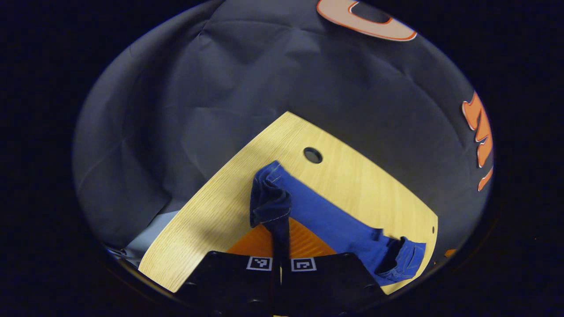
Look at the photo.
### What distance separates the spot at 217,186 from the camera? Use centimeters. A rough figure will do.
21 cm.

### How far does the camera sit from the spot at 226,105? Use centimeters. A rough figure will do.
41 cm.

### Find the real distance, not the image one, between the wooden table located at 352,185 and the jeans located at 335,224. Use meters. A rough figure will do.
0.14 m.

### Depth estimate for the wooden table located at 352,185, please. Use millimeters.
313 mm.

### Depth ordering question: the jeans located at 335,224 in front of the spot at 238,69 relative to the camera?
Yes.

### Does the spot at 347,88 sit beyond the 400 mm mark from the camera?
No.

